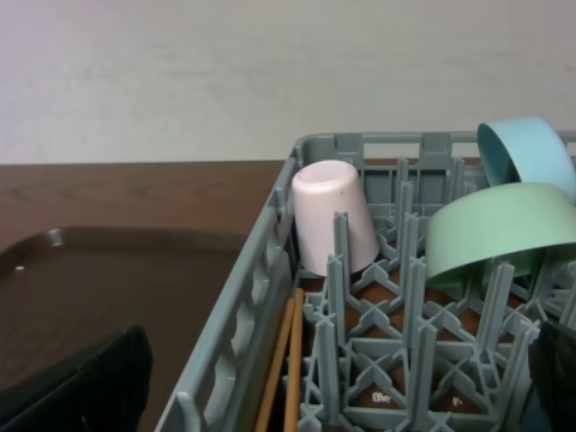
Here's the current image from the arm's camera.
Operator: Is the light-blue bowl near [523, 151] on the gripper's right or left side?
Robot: right
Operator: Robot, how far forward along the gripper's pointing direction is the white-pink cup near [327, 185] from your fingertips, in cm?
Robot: Still 22.6 cm.
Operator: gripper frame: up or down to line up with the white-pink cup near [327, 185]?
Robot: The gripper should go down.
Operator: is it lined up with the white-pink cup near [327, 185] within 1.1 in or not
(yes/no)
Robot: no
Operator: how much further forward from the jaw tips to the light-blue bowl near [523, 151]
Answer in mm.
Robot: Around 241 mm forward.
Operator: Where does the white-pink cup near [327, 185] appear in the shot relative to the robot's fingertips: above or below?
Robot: In the shot, the white-pink cup near [327, 185] is above the robot's fingertips.
